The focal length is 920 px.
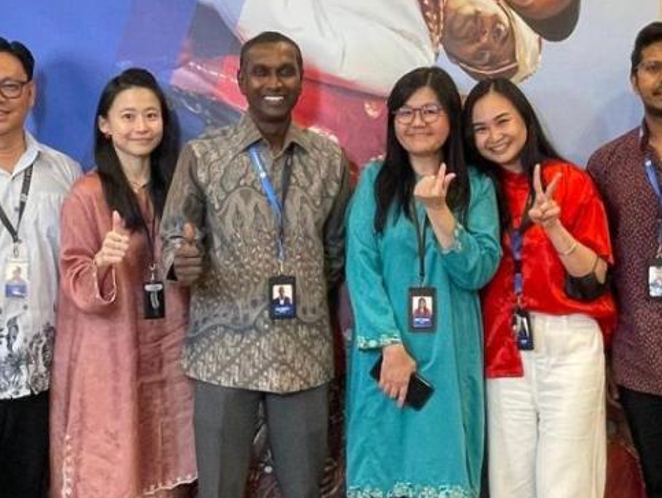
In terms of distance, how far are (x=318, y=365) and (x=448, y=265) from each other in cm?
49

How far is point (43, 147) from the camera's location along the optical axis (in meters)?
2.99

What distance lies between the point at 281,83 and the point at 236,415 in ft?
3.24

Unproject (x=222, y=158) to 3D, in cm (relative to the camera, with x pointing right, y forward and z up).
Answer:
(-32, 275, 27)

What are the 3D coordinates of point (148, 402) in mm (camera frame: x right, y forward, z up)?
(-555, 2889, -467)

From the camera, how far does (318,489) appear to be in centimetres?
285

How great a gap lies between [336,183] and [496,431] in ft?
2.93

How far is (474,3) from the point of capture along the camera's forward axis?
3108 mm

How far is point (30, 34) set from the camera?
320cm

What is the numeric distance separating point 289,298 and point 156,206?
0.56 metres

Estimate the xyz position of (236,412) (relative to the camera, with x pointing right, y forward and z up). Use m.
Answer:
(-0.27, 2.75, -0.48)

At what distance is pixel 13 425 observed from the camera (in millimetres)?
2842

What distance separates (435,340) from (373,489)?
486mm

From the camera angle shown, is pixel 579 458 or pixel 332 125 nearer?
pixel 579 458

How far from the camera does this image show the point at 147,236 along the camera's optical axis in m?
2.88

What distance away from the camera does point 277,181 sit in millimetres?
2766

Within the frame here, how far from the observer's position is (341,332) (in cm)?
312

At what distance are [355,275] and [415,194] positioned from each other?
0.31m

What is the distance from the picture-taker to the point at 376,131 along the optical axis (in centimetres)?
316
